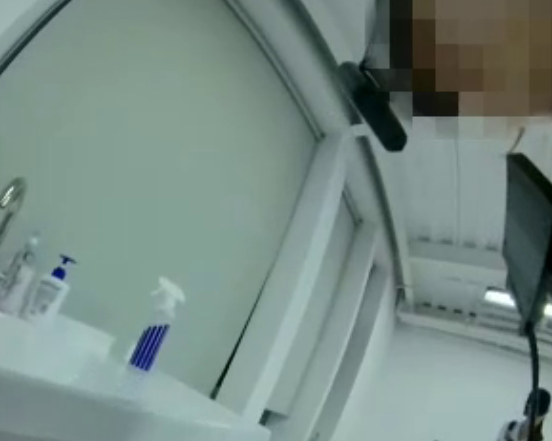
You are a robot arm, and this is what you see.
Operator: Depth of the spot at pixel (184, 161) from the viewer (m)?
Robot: 1.18 m.
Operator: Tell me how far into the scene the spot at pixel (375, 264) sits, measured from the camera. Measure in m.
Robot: 3.47 m.
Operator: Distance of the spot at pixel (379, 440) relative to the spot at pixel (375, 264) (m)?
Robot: 2.26 m.
